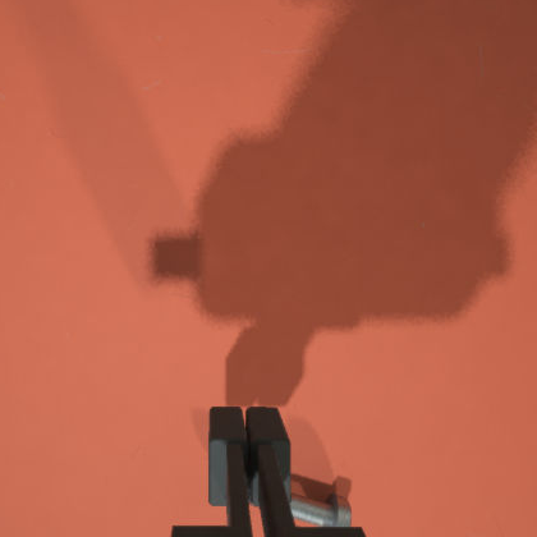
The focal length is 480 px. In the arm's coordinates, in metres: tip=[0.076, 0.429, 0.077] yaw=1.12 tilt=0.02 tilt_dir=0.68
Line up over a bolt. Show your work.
Bolt: pixel (320, 510)
Spot straight below the gripper: (238, 408)
Offset right in the image ≈ 0.027 m
Offset up in the image ≈ -0.031 m
Image right, in the arm's axes = (cos(yaw), sin(yaw)) = (cos(1.12), sin(1.12)) = (0.436, 0.900)
Image up, in the arm's axes = (-sin(yaw), cos(yaw)) = (-0.900, 0.436)
Move = offset right × image right + offset up × image up = 0.027 × (0.436, 0.900) + (-0.031) × (-0.900, 0.436) = (0.040, 0.011) m
Goal = tip + move = (0.076, 0.429) + (0.040, 0.011) = (0.116, 0.440) m
Distance to move = √(0.040² + 0.011²) = 0.041 m
Lined up before moving (within 0.02 m)? 0.041 ≥ 0.02, so no
